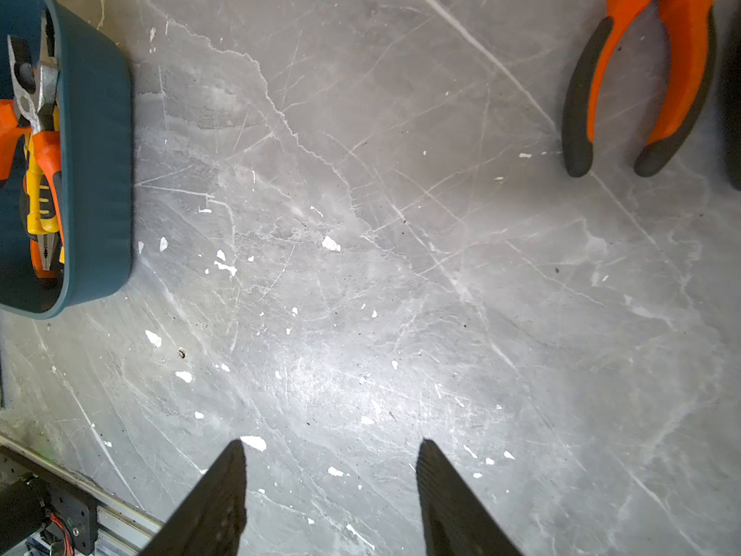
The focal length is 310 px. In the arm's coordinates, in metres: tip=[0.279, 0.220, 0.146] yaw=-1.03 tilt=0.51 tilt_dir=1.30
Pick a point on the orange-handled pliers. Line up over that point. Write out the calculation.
Orange-handled pliers: pixel (687, 59)
Spot straight below the gripper: (397, 336)
Offset right in the image ≈ 0.134 m
Offset up in the image ≈ 0.143 m
Image right, in the arm's axes = (cos(yaw), sin(yaw)) = (cos(-1.03), sin(-1.03)) = (0.515, -0.857)
Image up, in the arm's axes = (-sin(yaw), cos(yaw)) = (0.857, 0.515)
Move = offset right × image right + offset up × image up = 0.134 × (0.515, -0.857) + 0.143 × (0.857, 0.515) = (0.192, -0.041) m
Target = tip + move = (0.279, 0.220) + (0.192, -0.041) = (0.471, 0.179) m
Length of the move = √(0.192² + (-0.041)²) = 0.196 m
Lined up to begin with (within 0.02 m)? 0.196 ≥ 0.02, so no
